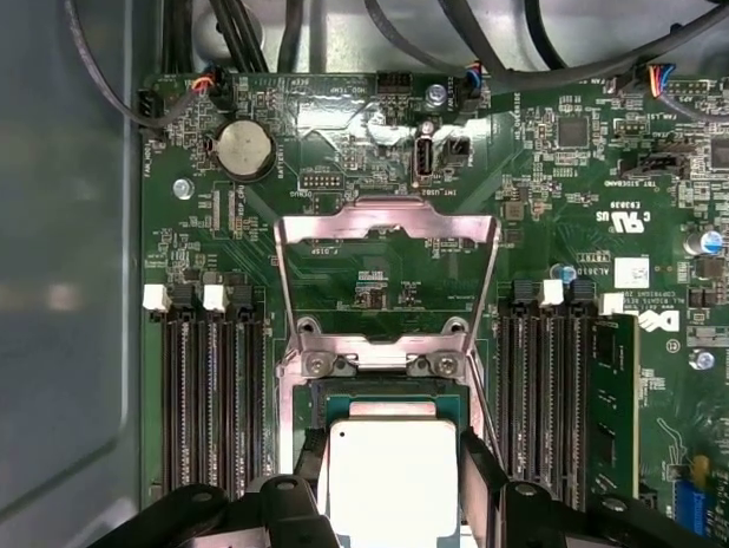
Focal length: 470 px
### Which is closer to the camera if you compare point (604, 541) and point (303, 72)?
point (604, 541)

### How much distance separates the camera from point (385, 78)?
17.3cm

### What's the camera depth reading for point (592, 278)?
17.4cm

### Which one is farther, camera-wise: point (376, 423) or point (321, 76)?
point (321, 76)

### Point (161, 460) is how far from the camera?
17.1cm

